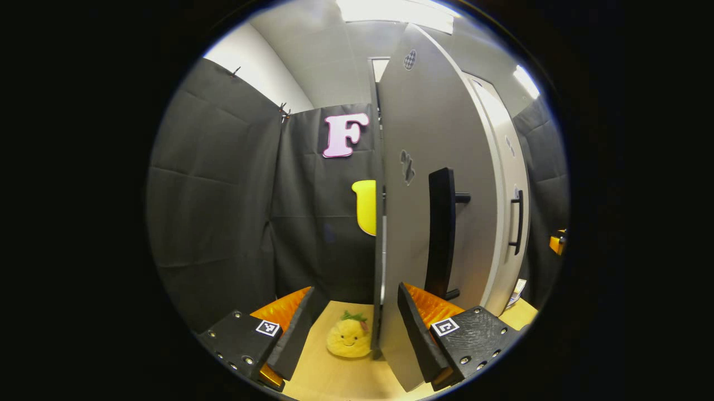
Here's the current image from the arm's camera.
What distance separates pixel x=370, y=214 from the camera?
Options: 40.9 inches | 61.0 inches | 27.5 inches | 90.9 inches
40.9 inches
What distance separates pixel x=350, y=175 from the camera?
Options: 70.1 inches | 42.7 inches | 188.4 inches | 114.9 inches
42.7 inches
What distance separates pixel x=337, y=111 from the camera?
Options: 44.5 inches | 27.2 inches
44.5 inches
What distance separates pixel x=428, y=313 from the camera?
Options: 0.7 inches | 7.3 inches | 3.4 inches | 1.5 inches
3.4 inches
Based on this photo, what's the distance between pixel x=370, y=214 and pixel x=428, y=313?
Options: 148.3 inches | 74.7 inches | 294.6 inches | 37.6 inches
37.6 inches
